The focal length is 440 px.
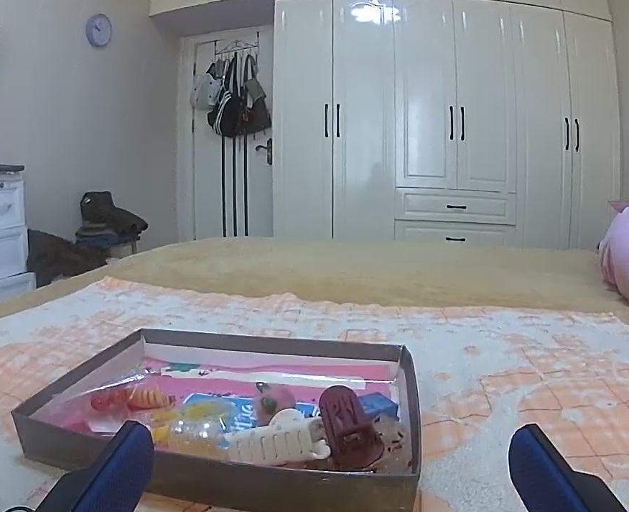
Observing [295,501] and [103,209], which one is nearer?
[295,501]

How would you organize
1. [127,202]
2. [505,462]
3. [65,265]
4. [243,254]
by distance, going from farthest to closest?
[127,202]
[65,265]
[243,254]
[505,462]

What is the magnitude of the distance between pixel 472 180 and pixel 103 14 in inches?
105.67

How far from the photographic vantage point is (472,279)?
3.291ft

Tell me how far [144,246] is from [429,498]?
3.20 metres

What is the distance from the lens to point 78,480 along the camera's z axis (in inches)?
2.82

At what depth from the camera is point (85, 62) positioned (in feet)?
7.55

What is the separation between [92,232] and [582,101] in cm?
322.3

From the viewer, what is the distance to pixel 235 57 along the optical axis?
335.0 centimetres

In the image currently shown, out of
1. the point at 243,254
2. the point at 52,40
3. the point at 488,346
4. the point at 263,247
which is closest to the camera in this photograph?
the point at 488,346

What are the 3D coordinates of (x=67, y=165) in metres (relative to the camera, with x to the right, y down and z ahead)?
(-1.441, -0.561, 2.258)

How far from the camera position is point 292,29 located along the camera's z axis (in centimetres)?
277.3

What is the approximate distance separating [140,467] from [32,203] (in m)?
2.43

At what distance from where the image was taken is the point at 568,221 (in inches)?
101.35

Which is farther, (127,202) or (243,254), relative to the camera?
(127,202)

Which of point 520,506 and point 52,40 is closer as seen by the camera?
point 520,506

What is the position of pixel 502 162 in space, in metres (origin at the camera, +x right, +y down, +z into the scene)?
(1.207, -0.627, 2.635)

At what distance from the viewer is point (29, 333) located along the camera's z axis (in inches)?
21.75

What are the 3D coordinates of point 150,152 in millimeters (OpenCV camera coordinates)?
(-1258, -814, 3180)

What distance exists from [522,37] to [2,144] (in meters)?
3.15

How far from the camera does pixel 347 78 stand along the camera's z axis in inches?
108.78

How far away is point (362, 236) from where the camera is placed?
2.87 metres

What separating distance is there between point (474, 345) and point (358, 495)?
343mm
